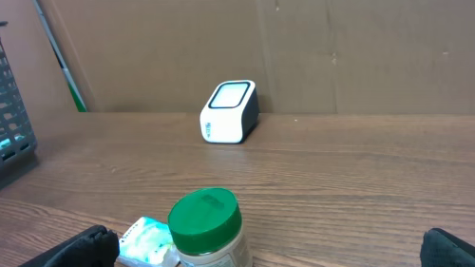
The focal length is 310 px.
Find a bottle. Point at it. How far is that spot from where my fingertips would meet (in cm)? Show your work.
Where the fingertips would meet: at (274, 243), depth ≈ 9.5 cm
Bottle: at (204, 218), depth ≈ 27.3 cm
Ahead = object depth − fingertip depth = 27.3 − 9.5 = 17.8 cm
Right of the fingertips ≈ -6.2 cm
Down from the fingertips ≈ 4.4 cm
Distance = √(ahead² + right² + down²) = √(17.8² + (-6.2)² + 4.4²) = 19.4 cm
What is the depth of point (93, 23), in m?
0.81
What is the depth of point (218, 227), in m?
0.26
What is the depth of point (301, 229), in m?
0.36
